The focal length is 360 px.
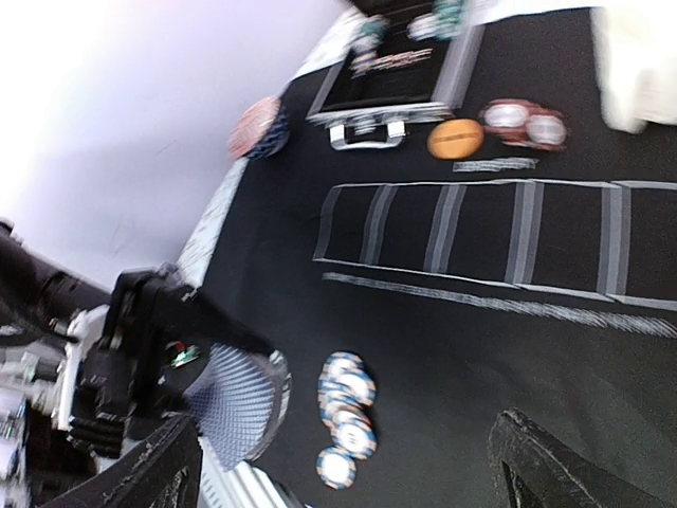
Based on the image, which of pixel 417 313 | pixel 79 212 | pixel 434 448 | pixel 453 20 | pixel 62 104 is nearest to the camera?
pixel 434 448

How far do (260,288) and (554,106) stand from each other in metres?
0.40

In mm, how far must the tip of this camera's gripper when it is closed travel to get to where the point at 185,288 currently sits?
169

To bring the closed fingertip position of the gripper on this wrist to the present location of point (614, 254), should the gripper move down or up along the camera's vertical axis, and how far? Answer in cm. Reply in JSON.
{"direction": "up", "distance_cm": 5.1}

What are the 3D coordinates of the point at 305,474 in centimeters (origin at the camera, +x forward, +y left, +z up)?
(31.6, 3.5, -22.4)

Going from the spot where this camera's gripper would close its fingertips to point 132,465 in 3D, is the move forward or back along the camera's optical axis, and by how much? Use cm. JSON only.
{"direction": "back", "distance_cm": 3.0}

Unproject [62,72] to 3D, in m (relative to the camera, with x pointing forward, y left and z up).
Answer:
(0.439, 0.479, 0.310)

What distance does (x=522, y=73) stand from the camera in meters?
0.32

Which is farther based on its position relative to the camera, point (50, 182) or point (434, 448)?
point (50, 182)

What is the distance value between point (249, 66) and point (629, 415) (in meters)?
0.77

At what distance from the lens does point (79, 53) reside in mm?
444

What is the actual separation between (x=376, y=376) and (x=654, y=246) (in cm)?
25.9

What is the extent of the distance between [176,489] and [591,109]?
38.7cm

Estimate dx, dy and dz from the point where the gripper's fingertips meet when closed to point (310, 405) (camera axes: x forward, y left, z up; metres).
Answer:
(0.251, 0.032, -0.104)

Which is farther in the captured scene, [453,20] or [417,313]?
[453,20]

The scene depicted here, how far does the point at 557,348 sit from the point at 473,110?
252 mm

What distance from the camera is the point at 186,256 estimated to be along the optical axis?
0.65 m

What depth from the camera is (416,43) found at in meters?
0.44

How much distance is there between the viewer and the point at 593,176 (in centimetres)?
24.4

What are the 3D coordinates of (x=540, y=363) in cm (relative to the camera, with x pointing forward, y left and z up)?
(22.9, -14.7, -8.2)

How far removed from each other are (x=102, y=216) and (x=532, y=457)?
744 mm

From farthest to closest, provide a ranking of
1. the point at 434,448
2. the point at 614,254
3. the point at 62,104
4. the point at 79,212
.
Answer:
the point at 79,212 > the point at 62,104 > the point at 434,448 > the point at 614,254

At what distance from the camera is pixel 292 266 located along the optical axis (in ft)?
1.43

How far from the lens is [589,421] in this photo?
0.622ft

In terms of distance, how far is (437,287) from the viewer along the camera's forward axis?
307mm

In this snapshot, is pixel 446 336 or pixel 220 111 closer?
pixel 446 336

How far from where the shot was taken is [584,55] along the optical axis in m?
0.28
